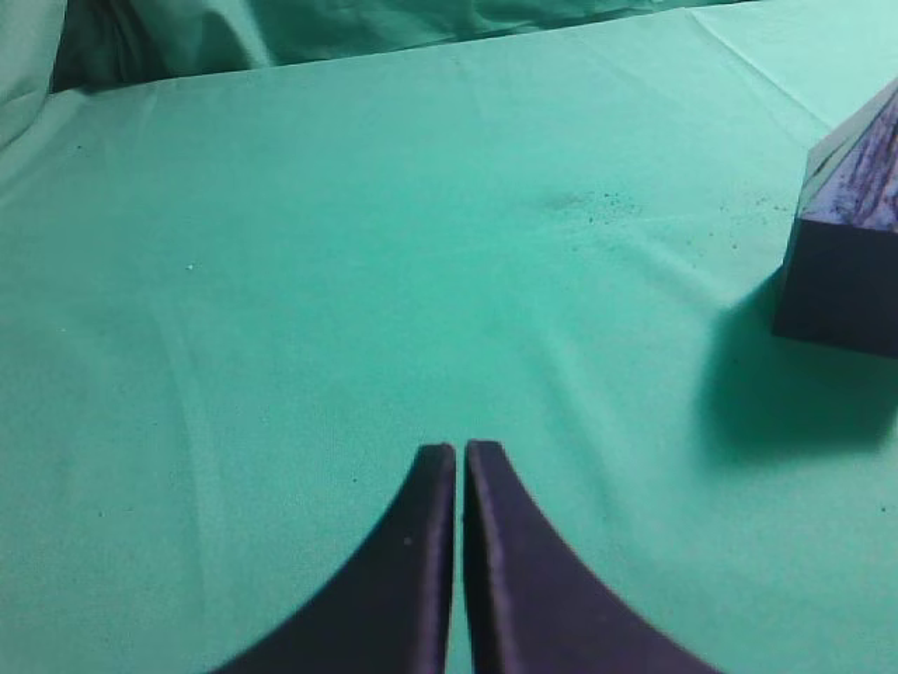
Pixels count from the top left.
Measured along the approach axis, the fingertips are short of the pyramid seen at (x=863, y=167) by 20 cm.
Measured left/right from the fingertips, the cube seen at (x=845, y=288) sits 16 cm to the right.
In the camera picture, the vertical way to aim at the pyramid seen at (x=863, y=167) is up.
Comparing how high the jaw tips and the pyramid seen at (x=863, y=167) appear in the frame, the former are lower.
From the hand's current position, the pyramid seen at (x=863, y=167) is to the right.
